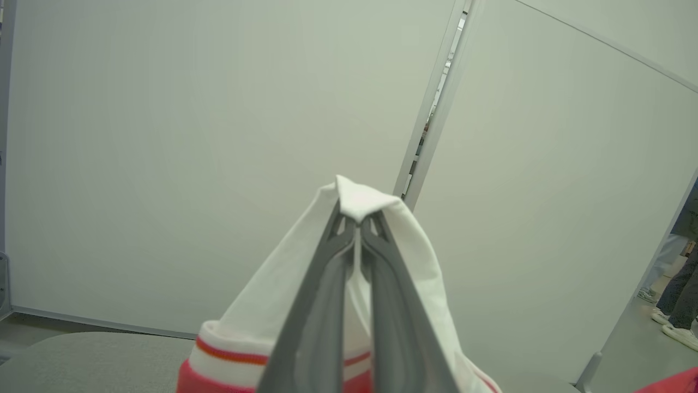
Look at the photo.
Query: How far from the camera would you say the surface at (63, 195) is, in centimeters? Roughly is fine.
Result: 63 centimeters
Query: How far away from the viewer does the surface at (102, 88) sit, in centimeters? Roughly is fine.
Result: 59 centimeters
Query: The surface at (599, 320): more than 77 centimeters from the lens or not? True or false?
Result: True
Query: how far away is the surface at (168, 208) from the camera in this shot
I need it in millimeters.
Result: 683 millimeters
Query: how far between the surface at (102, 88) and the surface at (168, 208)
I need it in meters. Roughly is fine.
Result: 0.32 meters
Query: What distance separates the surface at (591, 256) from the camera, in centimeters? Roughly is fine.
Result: 94 centimeters
